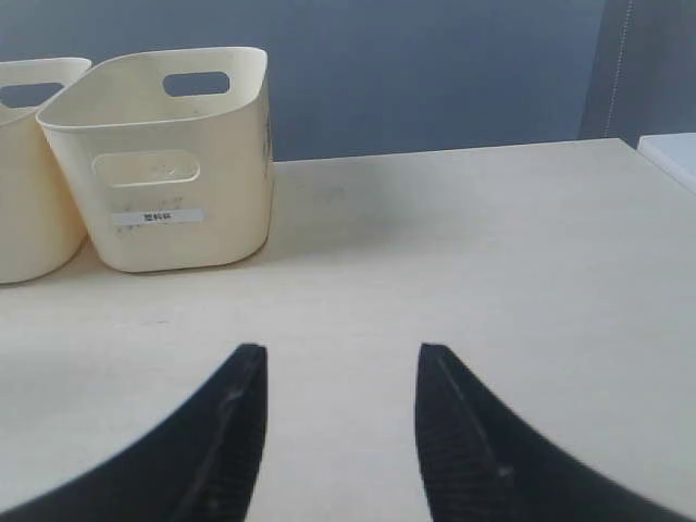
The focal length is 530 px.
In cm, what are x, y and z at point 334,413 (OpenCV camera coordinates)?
(-0.8, 11.2, 34.3)

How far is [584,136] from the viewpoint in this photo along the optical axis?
0.98m

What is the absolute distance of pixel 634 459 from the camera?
0.30 m

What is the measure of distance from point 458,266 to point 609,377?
0.15m

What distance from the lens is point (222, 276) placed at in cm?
47.7

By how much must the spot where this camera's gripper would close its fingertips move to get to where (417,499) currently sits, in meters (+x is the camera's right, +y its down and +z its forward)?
(0.039, 0.109, 0.171)

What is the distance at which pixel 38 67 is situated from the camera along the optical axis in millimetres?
599

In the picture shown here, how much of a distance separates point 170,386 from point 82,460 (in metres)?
0.07

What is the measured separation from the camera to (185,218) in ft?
1.48

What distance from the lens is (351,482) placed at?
30.2cm

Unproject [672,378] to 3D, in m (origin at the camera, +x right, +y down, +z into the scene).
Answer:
(0.213, 0.092, 0.353)

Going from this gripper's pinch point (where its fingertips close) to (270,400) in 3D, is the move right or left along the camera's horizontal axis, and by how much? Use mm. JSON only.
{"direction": "left", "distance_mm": 50}

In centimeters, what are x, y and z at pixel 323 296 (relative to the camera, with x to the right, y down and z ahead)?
(-1.9, 4.8, 44.5)

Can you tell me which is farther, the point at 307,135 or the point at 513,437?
the point at 307,135

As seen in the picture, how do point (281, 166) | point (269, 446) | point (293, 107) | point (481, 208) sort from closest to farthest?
1. point (269, 446)
2. point (481, 208)
3. point (281, 166)
4. point (293, 107)

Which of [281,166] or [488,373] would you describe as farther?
[281,166]

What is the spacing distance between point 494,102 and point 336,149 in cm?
29.1

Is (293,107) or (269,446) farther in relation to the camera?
(293,107)

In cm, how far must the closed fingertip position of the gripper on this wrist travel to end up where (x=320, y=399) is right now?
24.5

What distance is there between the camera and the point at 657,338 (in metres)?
0.39

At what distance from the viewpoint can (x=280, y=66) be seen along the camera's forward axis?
0.90 metres

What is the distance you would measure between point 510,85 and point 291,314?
684 mm

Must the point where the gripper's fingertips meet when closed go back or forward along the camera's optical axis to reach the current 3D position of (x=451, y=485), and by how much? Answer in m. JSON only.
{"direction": "back", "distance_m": 0.030}

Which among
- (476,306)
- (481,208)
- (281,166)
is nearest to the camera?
(476,306)

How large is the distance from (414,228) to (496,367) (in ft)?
0.62

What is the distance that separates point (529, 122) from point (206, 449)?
3.240 ft

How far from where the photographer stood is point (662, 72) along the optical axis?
0.90m
